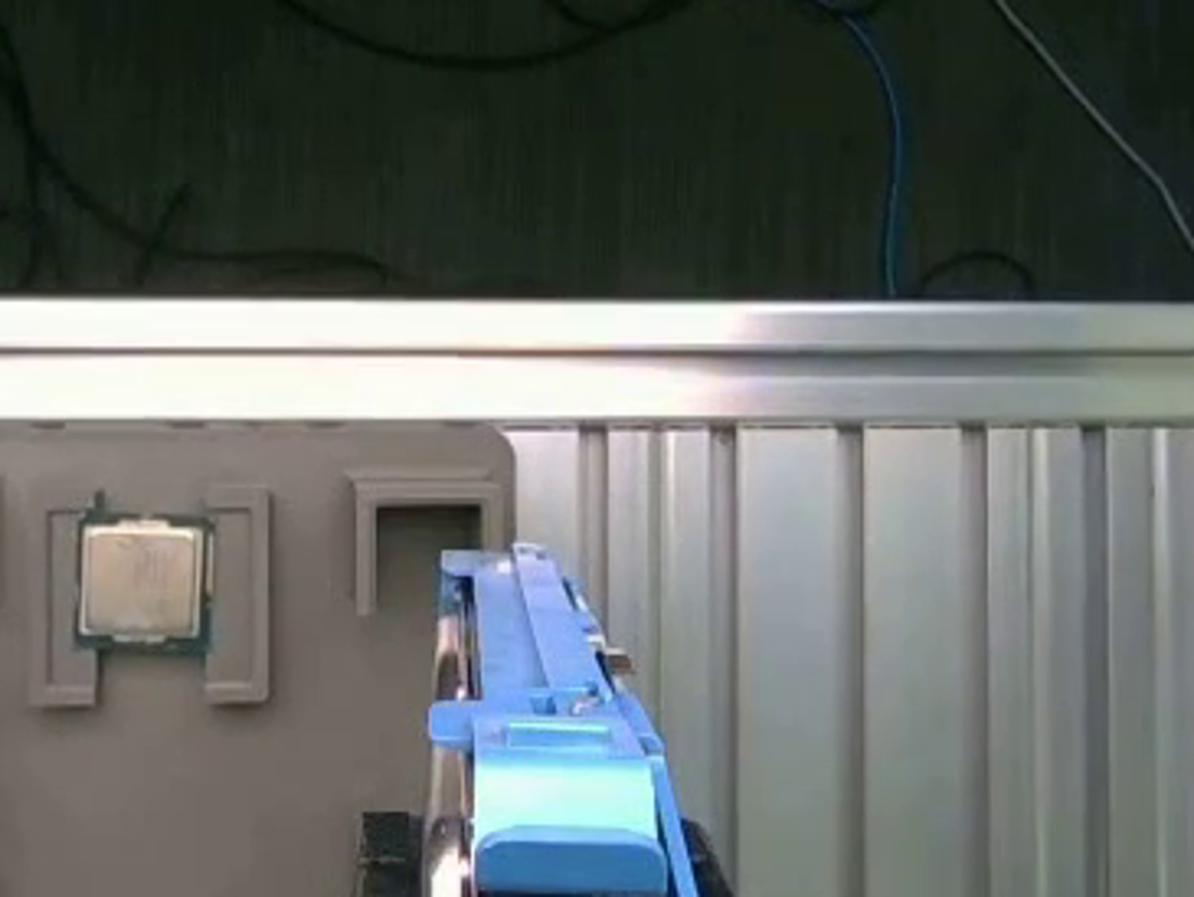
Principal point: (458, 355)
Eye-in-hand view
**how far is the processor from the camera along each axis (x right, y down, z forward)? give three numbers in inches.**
(-3.4, 2.4, 14.0)

